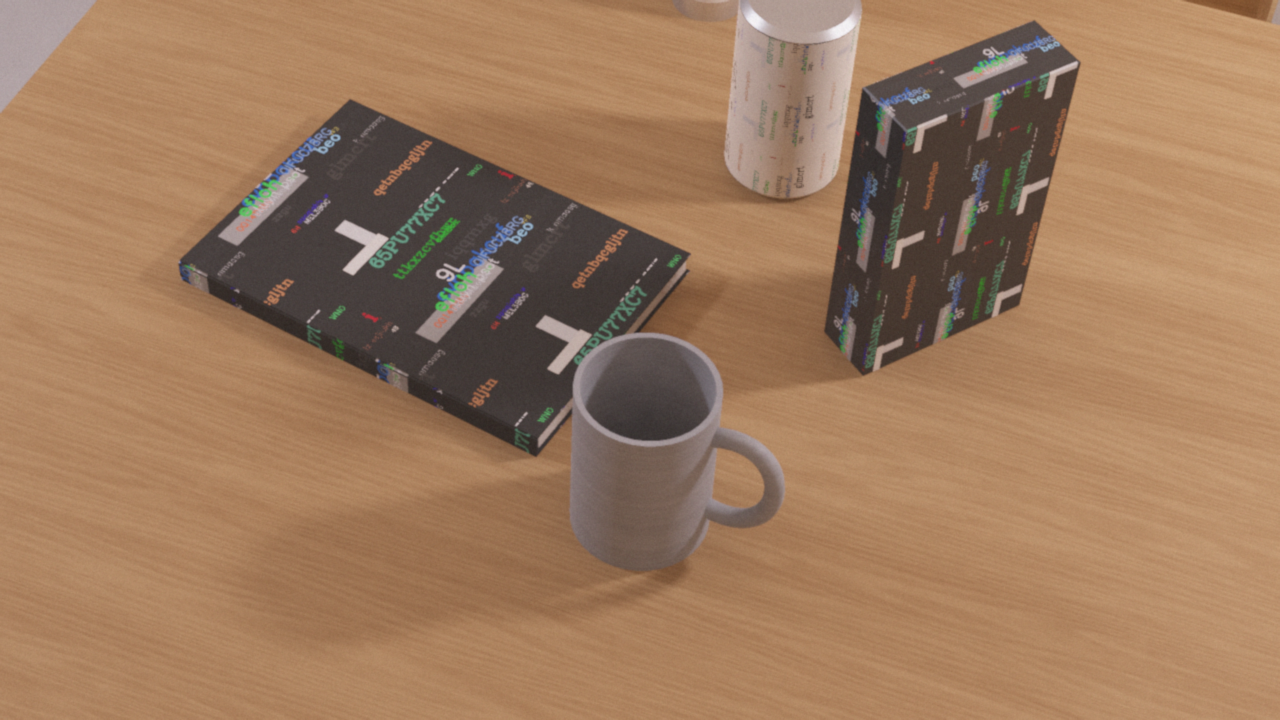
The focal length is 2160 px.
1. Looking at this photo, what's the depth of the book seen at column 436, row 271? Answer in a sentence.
It's roughly 45.7 inches from the lens.
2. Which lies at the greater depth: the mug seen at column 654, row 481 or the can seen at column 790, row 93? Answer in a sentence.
The more distant is the can.
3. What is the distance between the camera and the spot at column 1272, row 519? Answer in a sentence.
It's roughly 43.0 inches from the lens.
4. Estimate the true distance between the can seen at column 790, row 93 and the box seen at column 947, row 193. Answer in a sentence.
I'd say 5.4 inches.
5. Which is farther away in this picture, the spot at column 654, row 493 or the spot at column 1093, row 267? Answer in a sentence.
The more distant is the spot at column 1093, row 267.
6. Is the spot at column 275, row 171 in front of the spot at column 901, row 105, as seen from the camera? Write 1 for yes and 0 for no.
0
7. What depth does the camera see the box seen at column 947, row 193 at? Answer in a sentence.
It's roughly 42.0 inches from the lens.
